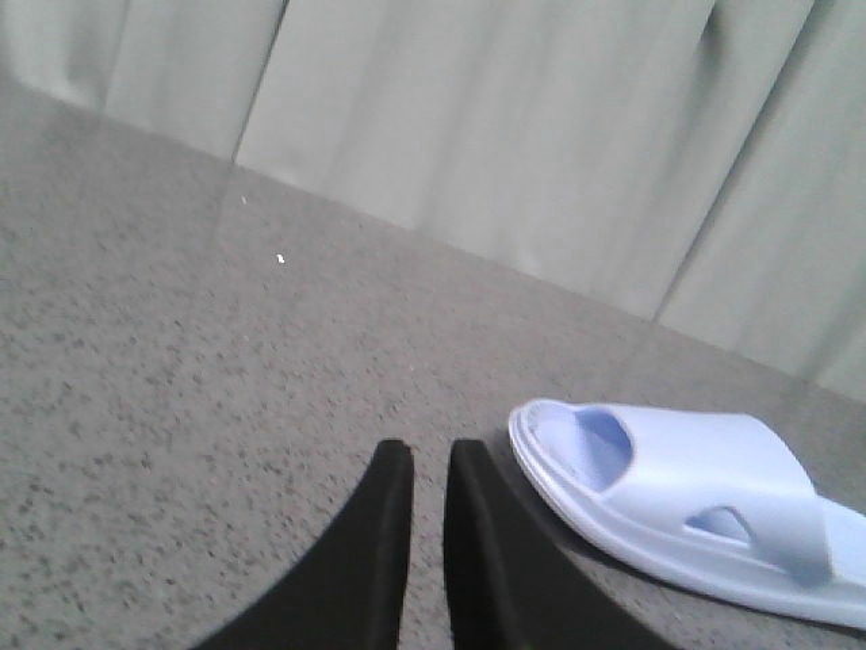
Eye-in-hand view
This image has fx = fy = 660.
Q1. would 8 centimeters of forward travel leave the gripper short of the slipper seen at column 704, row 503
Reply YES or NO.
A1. YES

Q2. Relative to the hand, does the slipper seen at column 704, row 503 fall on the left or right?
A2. Right

